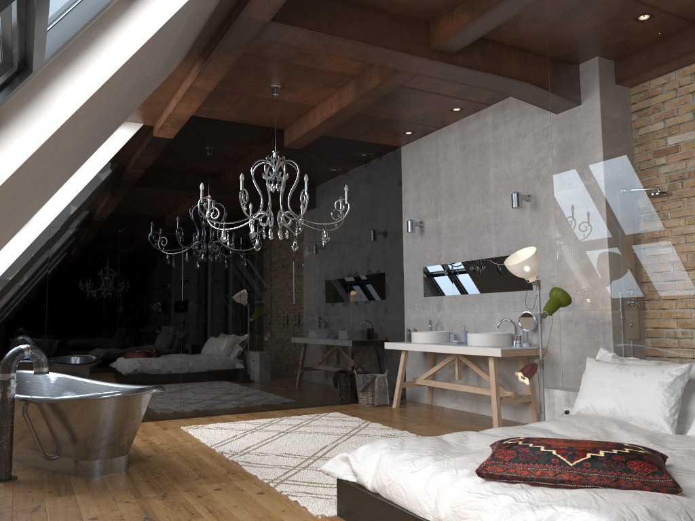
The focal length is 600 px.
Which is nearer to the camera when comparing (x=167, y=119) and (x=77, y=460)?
(x=77, y=460)

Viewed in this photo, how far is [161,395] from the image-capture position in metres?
6.38

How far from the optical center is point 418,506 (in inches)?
103

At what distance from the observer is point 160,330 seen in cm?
644

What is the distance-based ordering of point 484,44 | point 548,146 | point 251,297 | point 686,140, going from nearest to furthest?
point 686,140 → point 484,44 → point 548,146 → point 251,297

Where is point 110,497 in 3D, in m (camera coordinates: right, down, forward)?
(-1.42, 1.42, 3.60)

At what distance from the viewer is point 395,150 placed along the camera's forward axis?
26.6ft

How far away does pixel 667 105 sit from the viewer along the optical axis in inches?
161

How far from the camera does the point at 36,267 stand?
5933 mm

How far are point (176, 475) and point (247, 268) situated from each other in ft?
10.4

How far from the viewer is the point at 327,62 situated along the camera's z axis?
544 centimetres

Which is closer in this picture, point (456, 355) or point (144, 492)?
point (144, 492)

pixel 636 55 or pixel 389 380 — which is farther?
pixel 389 380

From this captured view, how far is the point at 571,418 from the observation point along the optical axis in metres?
3.67

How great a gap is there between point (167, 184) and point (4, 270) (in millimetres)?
1815

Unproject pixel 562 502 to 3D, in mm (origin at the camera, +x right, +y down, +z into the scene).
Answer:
(754, 849, 2112)

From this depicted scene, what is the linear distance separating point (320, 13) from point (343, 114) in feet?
6.31

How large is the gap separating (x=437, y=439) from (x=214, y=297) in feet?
13.3

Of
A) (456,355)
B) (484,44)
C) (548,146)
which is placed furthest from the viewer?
(456,355)

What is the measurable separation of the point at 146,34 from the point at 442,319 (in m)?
5.16

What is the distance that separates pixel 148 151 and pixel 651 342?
205 inches

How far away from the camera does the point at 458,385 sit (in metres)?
6.48

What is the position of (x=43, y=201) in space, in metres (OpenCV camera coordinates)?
(-2.12, -0.41, 4.20)
